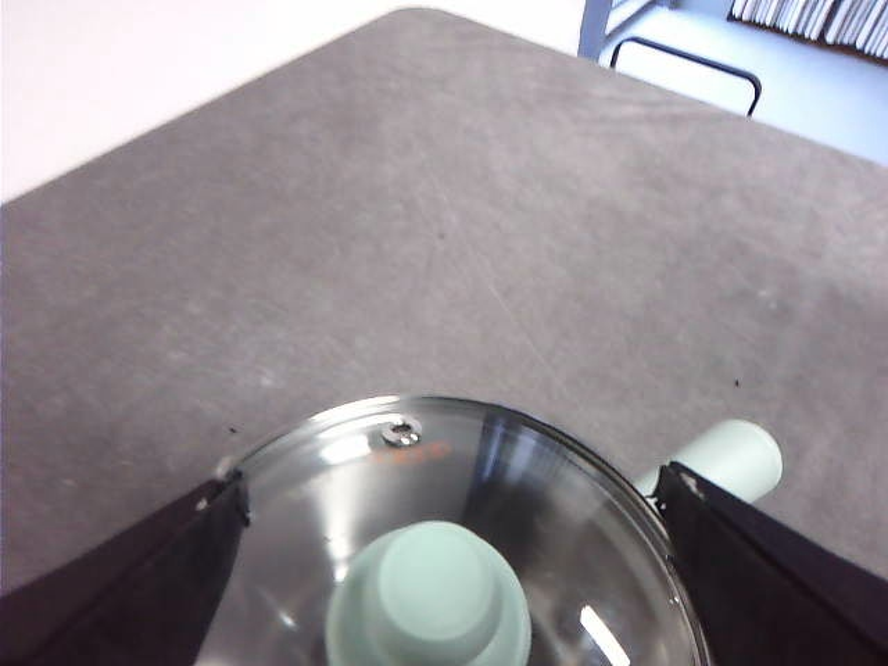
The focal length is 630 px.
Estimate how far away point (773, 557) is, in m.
0.08
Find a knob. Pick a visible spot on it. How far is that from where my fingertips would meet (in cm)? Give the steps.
Where the fingertips would meet: at (459, 484), depth ~ 12.3 cm
Knob: at (428, 600), depth ~ 13.4 cm
Forward = object depth - fingertip depth = 13.4 - 12.3 = 1.1 cm
Right of the fingertips ~ -0.7 cm
Down from the fingertips ~ 2.7 cm
Distance = sqrt(forward**2 + right**2 + down**2) = sqrt(1.1**2 + (-0.7)**2 + 2.7**2) = 3.0 cm
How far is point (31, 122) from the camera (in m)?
0.48
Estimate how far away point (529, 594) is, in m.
0.19
